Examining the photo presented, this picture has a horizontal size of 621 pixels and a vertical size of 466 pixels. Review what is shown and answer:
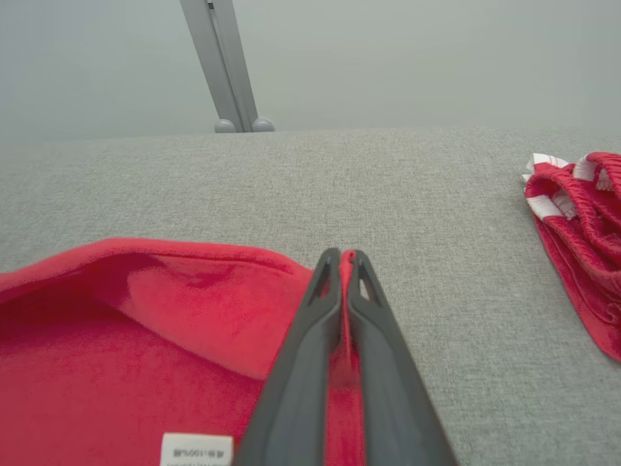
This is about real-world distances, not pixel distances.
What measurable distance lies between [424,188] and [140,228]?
20.8cm

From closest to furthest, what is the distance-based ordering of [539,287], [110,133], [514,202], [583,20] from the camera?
[539,287] → [514,202] → [583,20] → [110,133]

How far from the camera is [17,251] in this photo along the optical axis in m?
0.23

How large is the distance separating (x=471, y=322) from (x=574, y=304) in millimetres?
59

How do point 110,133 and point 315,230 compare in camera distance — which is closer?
point 315,230

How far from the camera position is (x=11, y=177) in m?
0.30

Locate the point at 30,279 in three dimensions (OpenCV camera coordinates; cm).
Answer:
(-11.6, 1.9, 13.6)

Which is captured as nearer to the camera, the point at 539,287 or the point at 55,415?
the point at 55,415

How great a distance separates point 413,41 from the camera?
0.50 metres

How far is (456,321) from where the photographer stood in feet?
0.53

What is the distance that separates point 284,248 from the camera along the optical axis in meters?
0.20

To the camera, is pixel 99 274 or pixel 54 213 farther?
pixel 54 213

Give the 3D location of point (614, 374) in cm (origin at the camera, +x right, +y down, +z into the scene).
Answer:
(14.5, 6.8, 13.8)

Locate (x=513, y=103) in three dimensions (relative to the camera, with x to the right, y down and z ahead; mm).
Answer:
(377, -239, 561)

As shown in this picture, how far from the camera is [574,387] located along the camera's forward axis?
0.14 metres

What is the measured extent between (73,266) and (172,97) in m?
0.56

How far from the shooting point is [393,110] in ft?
1.93

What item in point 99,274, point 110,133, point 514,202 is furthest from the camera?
point 110,133

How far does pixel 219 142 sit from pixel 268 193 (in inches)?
4.42

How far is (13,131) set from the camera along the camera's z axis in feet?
2.19

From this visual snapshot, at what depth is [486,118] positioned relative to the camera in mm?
582

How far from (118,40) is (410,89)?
0.50 meters

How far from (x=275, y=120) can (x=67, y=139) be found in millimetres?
436
